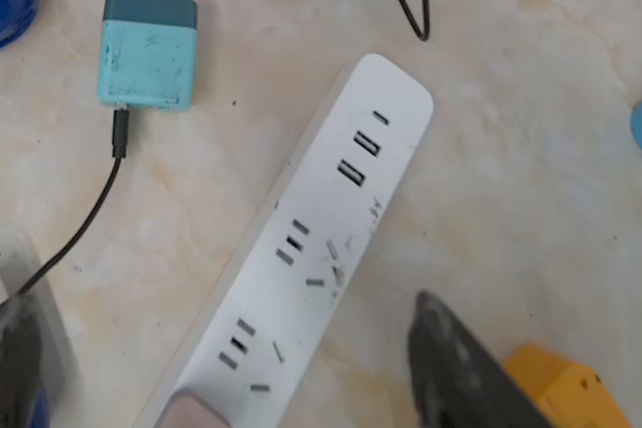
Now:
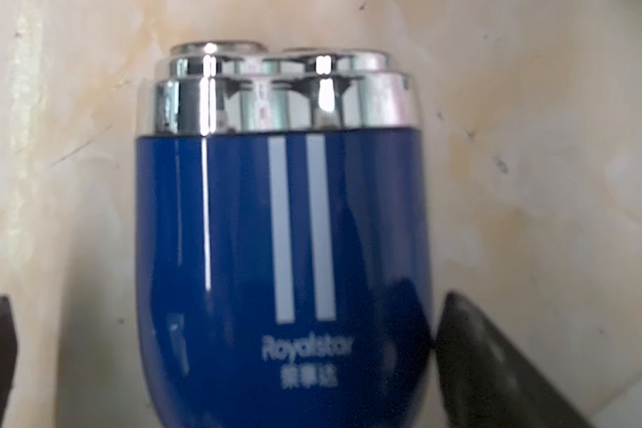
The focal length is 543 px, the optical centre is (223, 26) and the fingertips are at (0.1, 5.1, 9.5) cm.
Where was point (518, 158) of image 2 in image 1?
[86, 258]
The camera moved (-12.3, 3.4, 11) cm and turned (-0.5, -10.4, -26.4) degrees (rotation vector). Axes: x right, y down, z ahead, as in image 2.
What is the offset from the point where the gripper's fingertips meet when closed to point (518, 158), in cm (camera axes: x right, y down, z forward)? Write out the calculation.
Same point in image 1: (86, 258)
Lens distortion: small
Corrected for the turn = (86, 258) rotated by (0.5, 10.4, 26.4) degrees = (102, 183)
Disparity in x = 102 - 518 = -416 px
Pixels from centre = 102 - 223 = -121 px
Depth = (focal length · move right - pixels from centre · move ahead) / disparity = (543 · (-12.3) - (-121) · 11) / (-416) = (-6678.9 - (-1331)) / (-416) = -5347.9 / (-416) = 12.9 cm
Right of the camera ≈ 7.0 cm
Down from the camera ≈ 2.9 cm
Offset = (right, down, depth) - fingertips = (7.0, 2.9, 12.9) - (0.1, 5.1, 9.5) = (6.9, -2.2, 3.4) cm
If I closed now, would that point be between the fingertips? no
